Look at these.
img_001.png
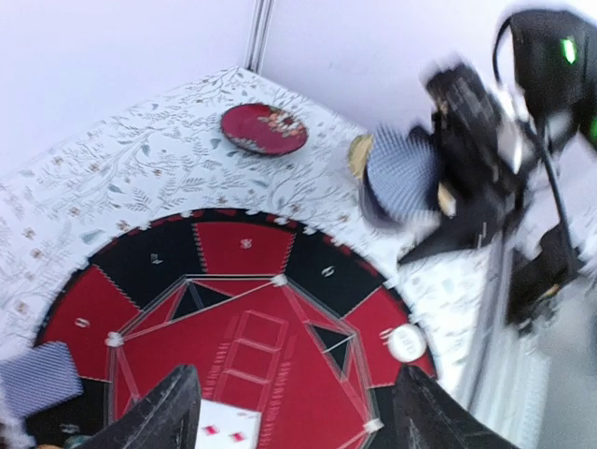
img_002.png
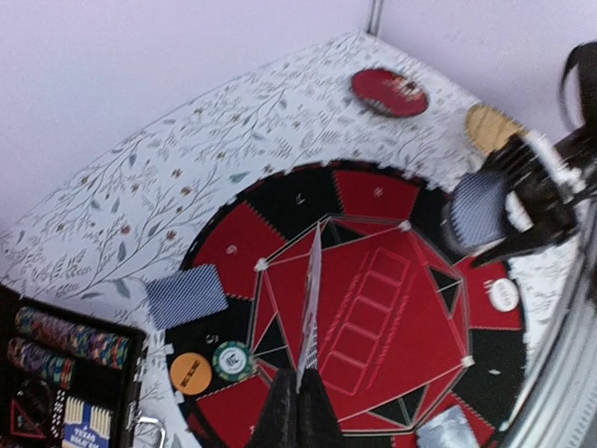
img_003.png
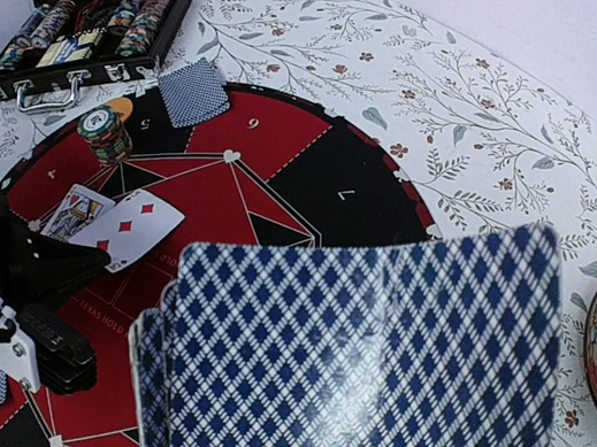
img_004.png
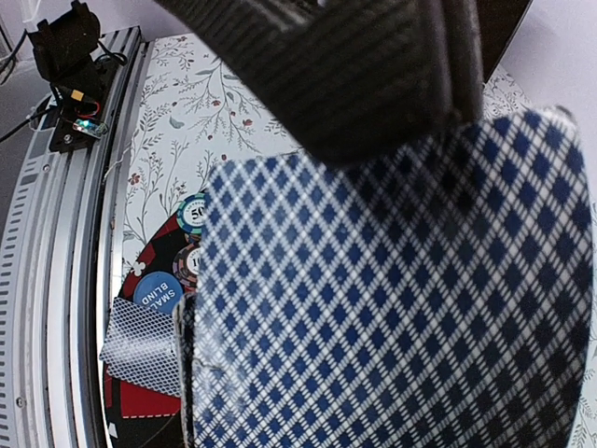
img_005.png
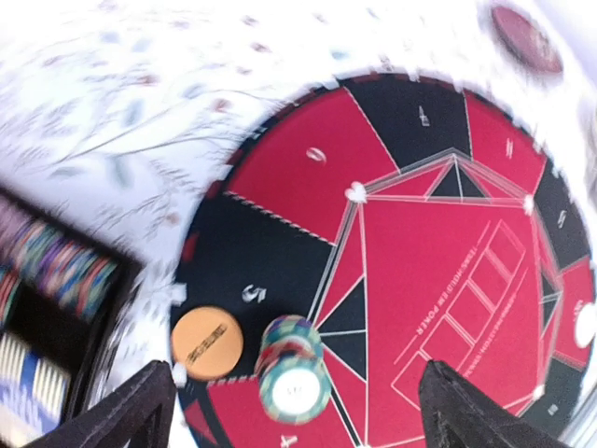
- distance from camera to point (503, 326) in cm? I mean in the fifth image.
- ~24.3 cm.
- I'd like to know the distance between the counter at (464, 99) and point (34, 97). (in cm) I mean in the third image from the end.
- ~53.5 cm.
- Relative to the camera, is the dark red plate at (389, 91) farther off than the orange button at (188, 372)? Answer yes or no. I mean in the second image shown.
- Yes.
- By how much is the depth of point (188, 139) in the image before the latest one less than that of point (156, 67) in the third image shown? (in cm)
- 6.2 cm.
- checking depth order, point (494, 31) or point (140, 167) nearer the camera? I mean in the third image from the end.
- Point (140, 167).
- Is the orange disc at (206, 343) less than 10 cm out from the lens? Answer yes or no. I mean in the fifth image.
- No.
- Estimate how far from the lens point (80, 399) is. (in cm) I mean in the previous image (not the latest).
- ~20.6 cm.
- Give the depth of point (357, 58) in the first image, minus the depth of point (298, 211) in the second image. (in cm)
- 20.2 cm.
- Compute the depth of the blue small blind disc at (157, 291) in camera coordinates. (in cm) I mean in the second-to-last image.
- ~25.8 cm.
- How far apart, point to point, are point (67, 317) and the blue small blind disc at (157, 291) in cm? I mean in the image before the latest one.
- ~10.4 cm.
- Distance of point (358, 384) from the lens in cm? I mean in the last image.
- ~21.2 cm.
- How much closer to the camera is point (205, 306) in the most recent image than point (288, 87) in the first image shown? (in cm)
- 56.1 cm.
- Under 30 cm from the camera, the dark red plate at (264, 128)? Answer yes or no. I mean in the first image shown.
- No.
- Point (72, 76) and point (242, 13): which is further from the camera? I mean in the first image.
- Point (242, 13).
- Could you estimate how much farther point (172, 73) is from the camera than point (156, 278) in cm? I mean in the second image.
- ~10.7 cm.
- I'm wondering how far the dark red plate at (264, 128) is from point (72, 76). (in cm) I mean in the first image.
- ~35.3 cm.
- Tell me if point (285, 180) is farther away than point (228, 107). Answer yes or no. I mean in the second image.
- No.
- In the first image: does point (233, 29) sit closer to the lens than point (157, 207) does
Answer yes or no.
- No.
